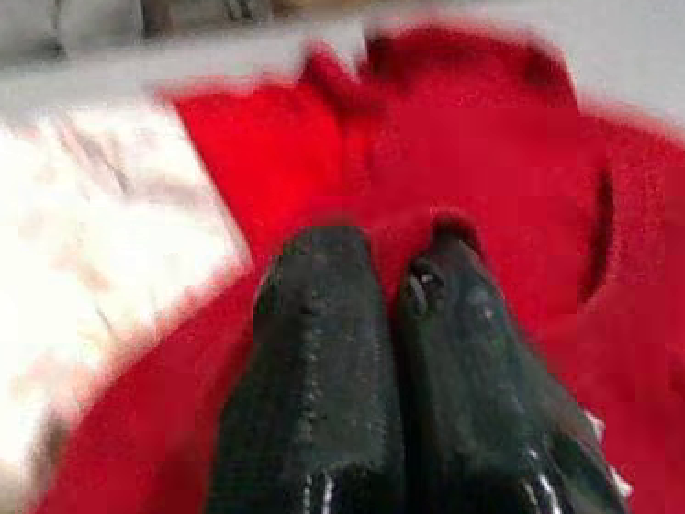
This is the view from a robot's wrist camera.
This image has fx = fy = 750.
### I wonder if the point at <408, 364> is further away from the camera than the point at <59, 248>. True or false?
False.

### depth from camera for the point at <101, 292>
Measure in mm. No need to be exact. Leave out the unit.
247

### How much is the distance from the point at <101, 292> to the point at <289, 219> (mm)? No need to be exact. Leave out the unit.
75

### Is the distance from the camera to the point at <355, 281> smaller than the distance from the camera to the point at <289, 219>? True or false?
True.

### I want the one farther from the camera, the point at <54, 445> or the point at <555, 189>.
point at <555, 189>

